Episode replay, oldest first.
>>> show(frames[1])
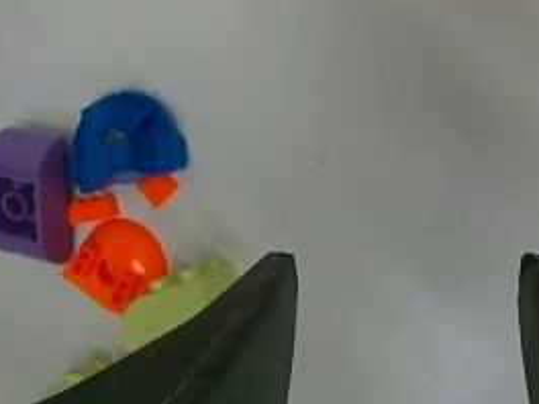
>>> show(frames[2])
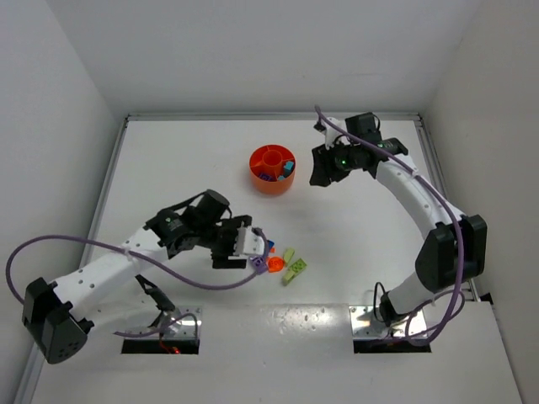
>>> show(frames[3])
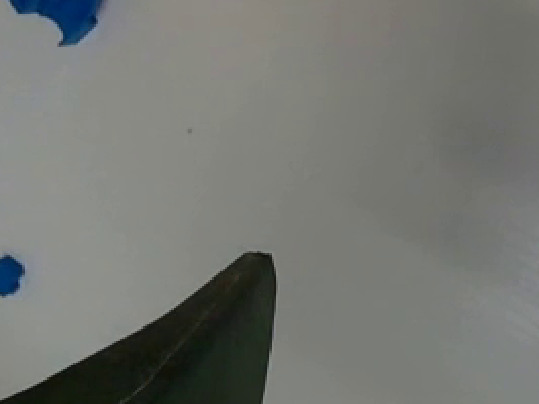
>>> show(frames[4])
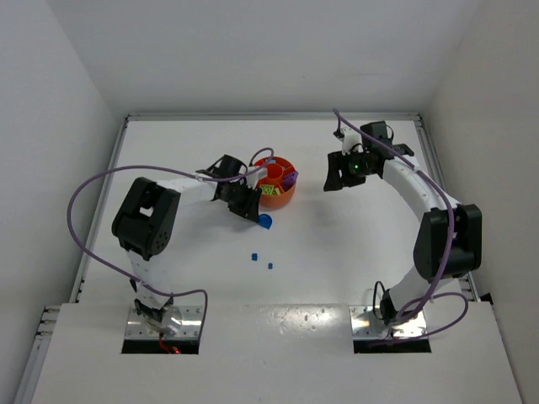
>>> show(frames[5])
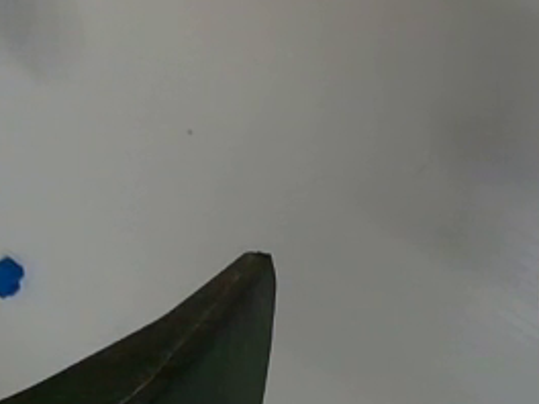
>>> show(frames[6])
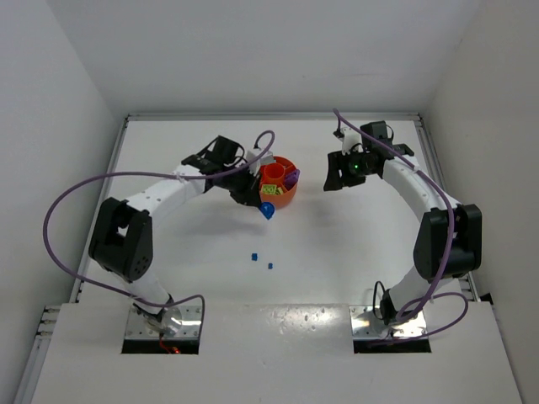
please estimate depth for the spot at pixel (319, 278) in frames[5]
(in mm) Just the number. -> 316
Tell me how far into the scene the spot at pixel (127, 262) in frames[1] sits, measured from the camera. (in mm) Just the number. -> 393
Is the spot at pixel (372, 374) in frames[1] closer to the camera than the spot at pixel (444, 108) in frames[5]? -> no
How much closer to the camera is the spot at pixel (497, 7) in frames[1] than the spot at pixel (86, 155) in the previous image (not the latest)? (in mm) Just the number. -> 51
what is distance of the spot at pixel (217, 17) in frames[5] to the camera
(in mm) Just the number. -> 306
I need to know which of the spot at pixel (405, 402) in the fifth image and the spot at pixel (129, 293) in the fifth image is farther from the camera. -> spot at pixel (129, 293) in the fifth image
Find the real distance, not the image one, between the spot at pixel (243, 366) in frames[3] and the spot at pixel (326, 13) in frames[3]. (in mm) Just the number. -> 179
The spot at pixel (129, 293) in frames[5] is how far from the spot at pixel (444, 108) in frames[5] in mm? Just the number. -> 168
